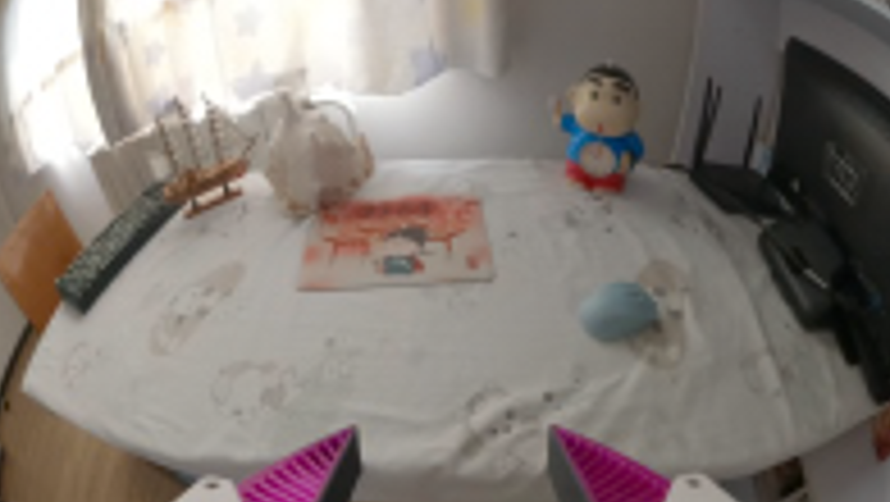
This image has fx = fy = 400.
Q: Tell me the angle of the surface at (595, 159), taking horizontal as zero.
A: 89°
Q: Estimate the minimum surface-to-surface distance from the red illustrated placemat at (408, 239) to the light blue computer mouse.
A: 12.7 cm
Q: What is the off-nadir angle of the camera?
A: 49°
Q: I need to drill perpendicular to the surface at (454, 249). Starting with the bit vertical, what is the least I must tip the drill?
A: 0°
